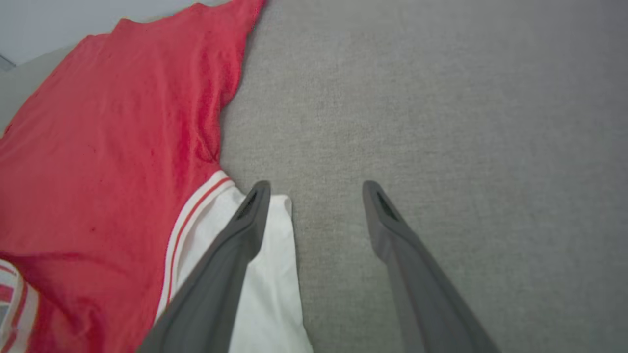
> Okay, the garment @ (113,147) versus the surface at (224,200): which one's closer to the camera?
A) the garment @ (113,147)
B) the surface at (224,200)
B
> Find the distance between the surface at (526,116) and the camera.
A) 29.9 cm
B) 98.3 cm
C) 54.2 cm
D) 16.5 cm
D
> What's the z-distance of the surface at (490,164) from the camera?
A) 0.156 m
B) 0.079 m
A
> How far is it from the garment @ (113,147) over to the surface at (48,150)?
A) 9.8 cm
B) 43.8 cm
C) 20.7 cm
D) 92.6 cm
A
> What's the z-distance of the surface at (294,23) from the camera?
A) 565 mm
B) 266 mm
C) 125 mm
B
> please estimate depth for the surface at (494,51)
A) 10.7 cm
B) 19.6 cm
B
